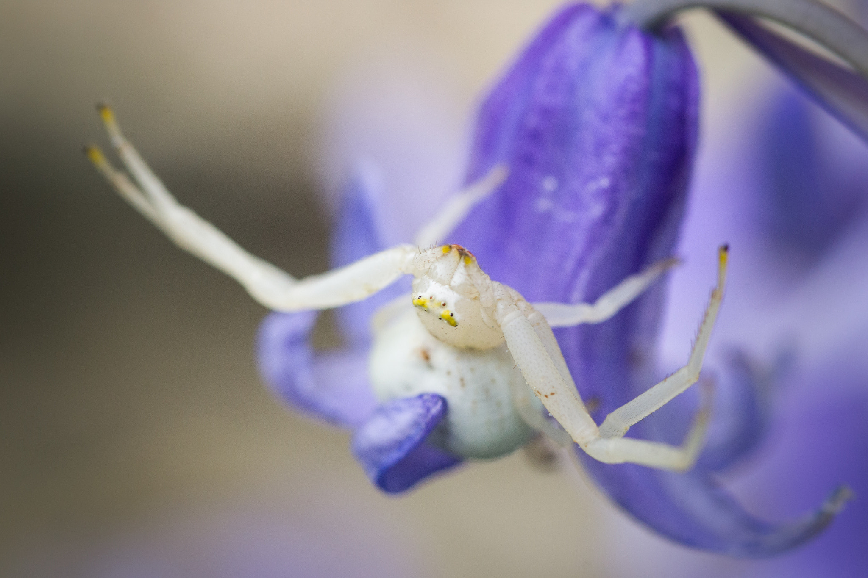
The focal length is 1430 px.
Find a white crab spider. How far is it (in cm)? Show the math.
Position in the image: (450, 327)
Edges: (86, 149), (702, 435)
Apparent size = √((702 - 86)² + (435 - 149)²) = 679 px
True size ≈ 1.9 cm
Depth = focal length × true size / apparent size = 1430 × 1.9 / 679 = 4.0 cm
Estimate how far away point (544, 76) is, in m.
0.04
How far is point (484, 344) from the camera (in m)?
0.04
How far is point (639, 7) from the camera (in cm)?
4.3
